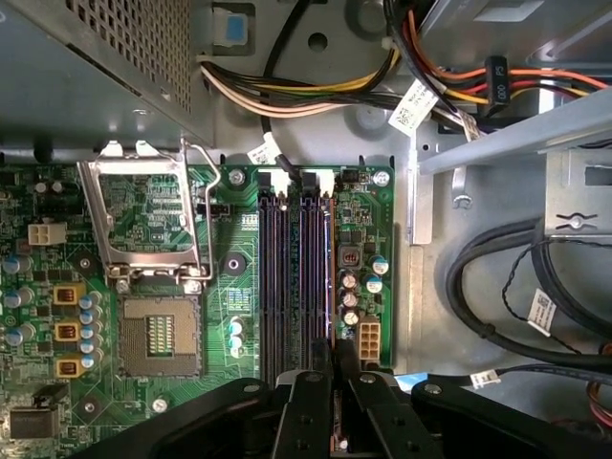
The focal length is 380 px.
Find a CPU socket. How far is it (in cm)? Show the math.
Pixel: (158, 335)
Edge pixels: (120, 338), (200, 335)
Size in the image = √((200 - 120)² + (338 - 335)²) = 80 px
Actual size ≈ 4.0 cm
Distance from the camera = focal length · actual size / size in the image = 380 · 4.0 / 80 = 19.0 cm
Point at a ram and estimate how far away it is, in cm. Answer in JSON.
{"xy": [332, 277], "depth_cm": 18.4}
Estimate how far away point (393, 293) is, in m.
0.205
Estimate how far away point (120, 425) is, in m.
0.196
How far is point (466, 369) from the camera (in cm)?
21.2
